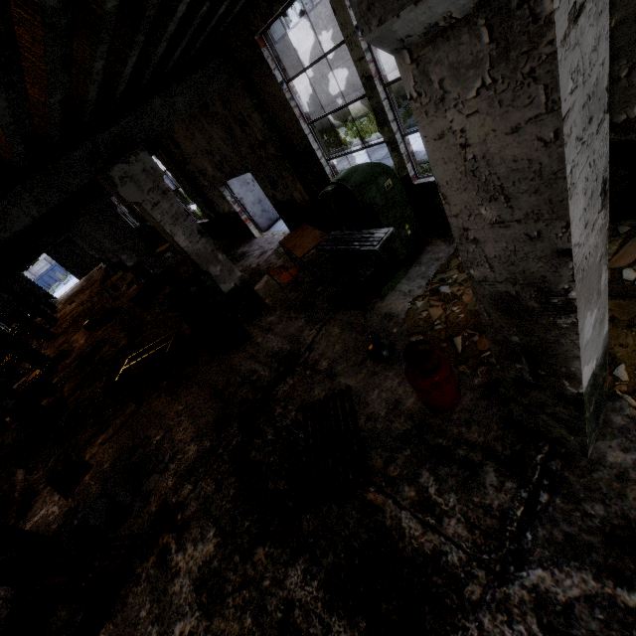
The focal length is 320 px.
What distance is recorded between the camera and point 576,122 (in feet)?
3.99

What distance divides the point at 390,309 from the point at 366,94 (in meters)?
3.43

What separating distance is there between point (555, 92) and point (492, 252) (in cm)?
79

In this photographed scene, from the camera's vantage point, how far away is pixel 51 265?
51.1 metres

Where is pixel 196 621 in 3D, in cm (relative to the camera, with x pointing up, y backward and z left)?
(-332, -348, 133)

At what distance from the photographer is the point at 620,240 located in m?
3.21

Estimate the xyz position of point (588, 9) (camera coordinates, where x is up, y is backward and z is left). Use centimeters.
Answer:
(107, -110, -94)

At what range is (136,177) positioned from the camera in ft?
17.7

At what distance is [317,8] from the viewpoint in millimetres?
14188

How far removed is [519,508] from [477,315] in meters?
2.18

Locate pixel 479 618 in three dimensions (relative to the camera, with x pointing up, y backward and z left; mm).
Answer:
(-2280, -2412, -1225)

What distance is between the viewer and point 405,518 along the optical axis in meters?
3.12

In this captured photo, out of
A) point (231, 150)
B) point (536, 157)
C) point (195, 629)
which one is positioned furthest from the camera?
point (231, 150)

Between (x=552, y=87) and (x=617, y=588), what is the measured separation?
3114 millimetres

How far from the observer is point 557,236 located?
1.44 m

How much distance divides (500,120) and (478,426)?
3007 mm

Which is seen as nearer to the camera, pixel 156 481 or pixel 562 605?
pixel 562 605

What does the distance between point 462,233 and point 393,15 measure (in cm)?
103

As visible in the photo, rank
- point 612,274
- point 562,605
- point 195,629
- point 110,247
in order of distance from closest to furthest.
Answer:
point 562,605 < point 612,274 < point 195,629 < point 110,247

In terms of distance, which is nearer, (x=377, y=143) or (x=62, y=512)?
(x=377, y=143)

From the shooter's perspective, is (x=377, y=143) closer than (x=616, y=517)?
No

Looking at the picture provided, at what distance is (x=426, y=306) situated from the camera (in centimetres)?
491

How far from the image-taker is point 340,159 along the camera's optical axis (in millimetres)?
13672
